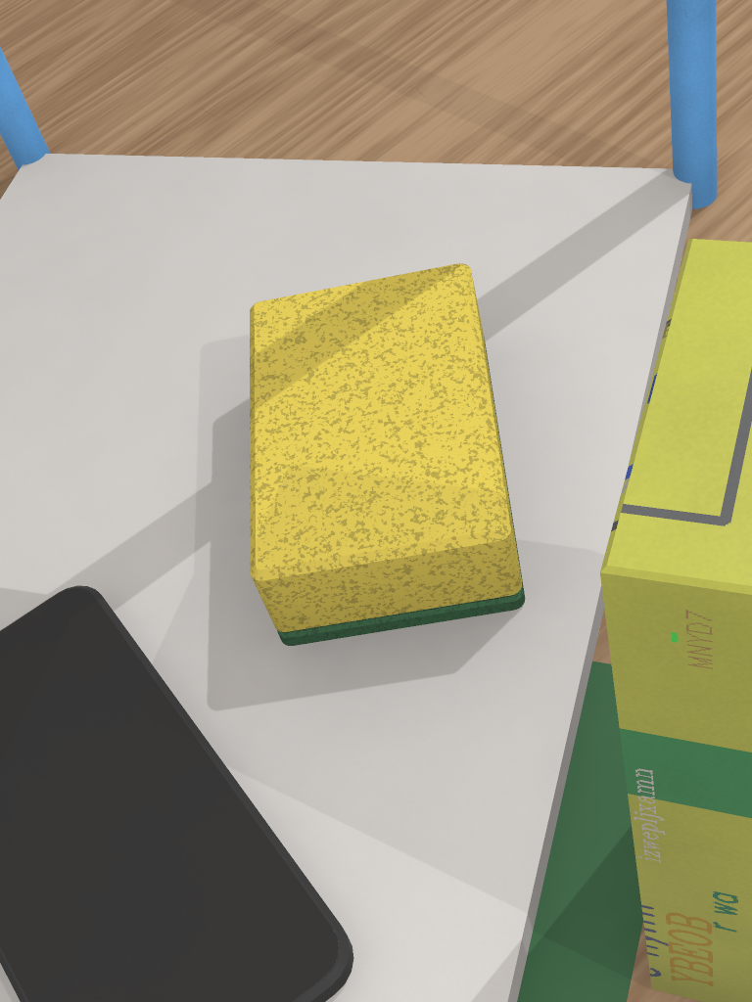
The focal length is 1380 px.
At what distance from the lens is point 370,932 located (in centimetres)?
31.9

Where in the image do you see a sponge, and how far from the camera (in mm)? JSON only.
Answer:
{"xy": [377, 460], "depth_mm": 361}

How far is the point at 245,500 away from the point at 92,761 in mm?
93

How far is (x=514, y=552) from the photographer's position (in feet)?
1.140

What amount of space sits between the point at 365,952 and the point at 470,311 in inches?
6.92

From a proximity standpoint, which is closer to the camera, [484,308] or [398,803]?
[398,803]

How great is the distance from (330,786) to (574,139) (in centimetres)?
26.7

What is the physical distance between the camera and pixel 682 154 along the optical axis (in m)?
0.446

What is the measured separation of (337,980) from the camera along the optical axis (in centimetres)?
30.7

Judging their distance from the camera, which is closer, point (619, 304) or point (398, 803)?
point (398, 803)

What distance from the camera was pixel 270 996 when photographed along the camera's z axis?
0.305 meters

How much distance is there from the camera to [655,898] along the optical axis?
26.6 centimetres

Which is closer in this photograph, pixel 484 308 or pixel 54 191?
pixel 484 308

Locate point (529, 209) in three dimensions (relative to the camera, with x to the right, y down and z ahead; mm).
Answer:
(51, -98, 462)

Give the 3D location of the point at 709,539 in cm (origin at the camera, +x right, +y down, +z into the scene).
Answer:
(4.4, 0.5, 18.1)

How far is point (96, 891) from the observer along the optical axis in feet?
1.081

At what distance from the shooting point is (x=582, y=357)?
0.416 metres

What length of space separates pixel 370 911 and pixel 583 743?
70mm
